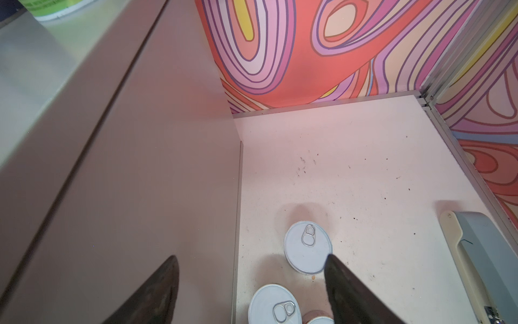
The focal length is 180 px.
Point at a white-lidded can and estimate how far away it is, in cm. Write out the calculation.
Position in the image: (308, 246)
Edge pixels: (295, 268), (318, 225)
Apparent size = √((318 − 295)² + (268 − 225)²) = 49 px
True size ≈ 7.5 cm
Distance = focal length × true size / apparent size = 180 × 7.5 / 49 = 27.6 cm
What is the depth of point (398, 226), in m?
0.334
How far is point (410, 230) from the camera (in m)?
0.327
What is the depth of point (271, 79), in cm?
48.9
